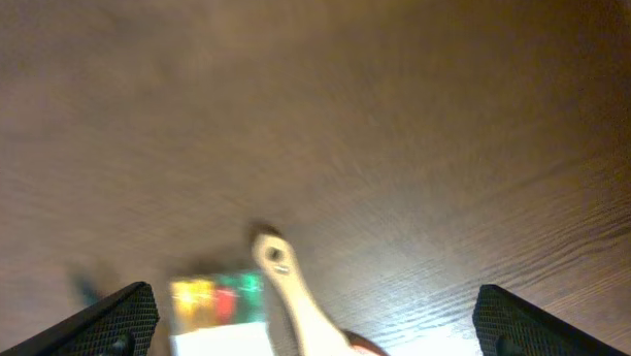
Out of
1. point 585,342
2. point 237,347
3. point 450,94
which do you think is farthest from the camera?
point 450,94

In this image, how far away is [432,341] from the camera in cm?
30.0

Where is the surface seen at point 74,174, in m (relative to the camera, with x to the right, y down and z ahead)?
(-0.192, -0.002, 0.262)

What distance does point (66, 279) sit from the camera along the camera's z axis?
0.257m

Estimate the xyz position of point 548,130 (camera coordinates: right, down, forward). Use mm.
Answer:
(228, -47, 328)

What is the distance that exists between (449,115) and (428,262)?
137mm

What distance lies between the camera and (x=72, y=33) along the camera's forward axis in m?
0.267

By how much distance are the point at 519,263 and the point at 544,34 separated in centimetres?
22.8

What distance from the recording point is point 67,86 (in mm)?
264

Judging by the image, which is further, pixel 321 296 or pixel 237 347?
pixel 321 296

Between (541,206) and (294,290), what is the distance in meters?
0.249

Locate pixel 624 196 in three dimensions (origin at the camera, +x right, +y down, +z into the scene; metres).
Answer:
(0.312, 0.019, 0.339)

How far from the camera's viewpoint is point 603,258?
1.089 feet

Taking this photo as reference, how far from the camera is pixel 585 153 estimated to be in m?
0.334

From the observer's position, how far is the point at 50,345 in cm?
6.0

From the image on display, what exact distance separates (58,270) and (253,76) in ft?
0.720

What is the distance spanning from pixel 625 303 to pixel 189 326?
0.415 metres

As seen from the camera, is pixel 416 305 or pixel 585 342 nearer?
pixel 585 342

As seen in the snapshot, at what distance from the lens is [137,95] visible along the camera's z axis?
272 millimetres

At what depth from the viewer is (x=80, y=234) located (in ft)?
0.854

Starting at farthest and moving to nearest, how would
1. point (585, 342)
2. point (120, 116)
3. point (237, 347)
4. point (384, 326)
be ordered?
point (384, 326) → point (120, 116) → point (237, 347) → point (585, 342)

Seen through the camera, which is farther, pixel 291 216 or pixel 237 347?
pixel 291 216

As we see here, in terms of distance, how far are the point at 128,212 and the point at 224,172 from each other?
8.2 centimetres
